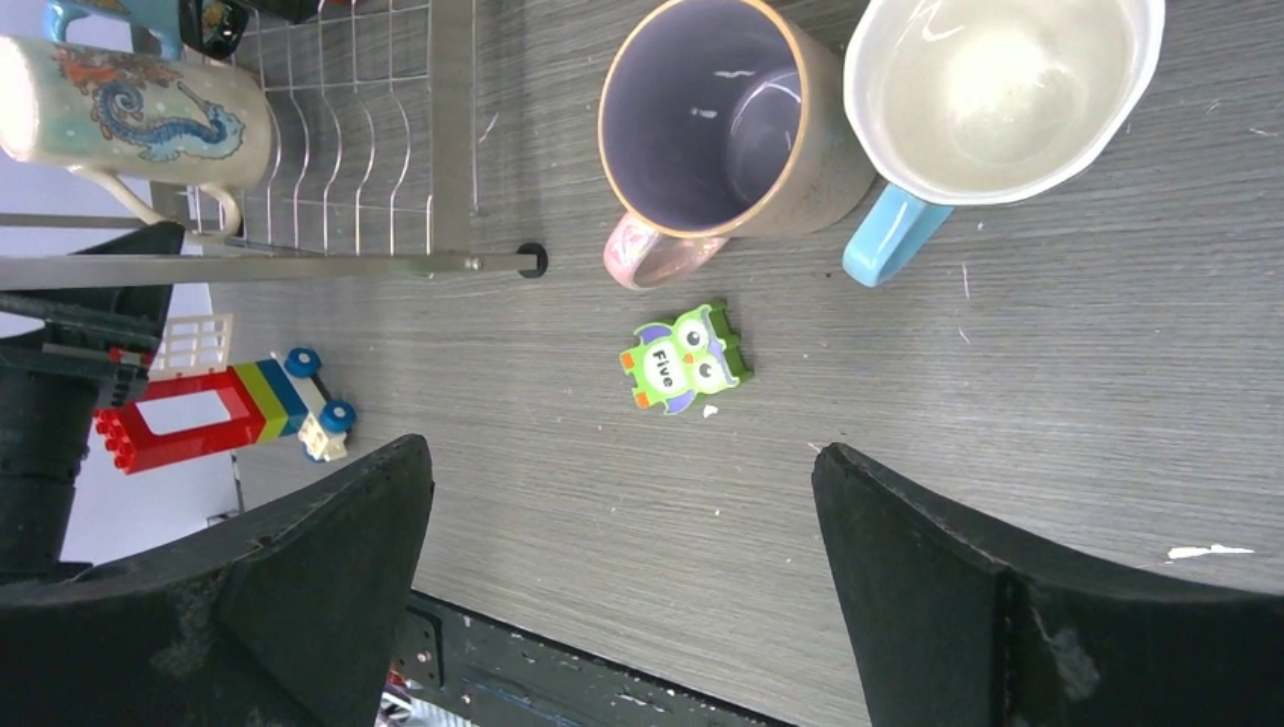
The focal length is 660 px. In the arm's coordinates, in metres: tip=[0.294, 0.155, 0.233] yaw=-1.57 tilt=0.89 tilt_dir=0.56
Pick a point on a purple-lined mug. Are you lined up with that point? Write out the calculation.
Purple-lined mug: pixel (712, 121)
Going straight down, the gripper lands at: (866, 350)
Gap right in the picture ≈ -0.069 m
Gap up in the picture ≈ 0.112 m
Picture right, in the arm's axes = (cos(yaw), sin(yaw)) = (cos(-1.57), sin(-1.57)) = (0.001, -1.000)
Picture up, in the arm's axes = (-sin(yaw), cos(yaw)) = (1.000, 0.001)
Move = gap right * picture right + gap up * picture up = -0.069 * (0.001, -1.000) + 0.112 * (1.000, 0.001) = (0.112, 0.069) m
Goal = tip + move = (0.294, 0.155) + (0.112, 0.069) = (0.406, 0.224) m
Distance to move = sqrt(0.112^2 + 0.069^2) = 0.132 m
Lined up (within 0.02 m)? 0.132 >= 0.02, so no
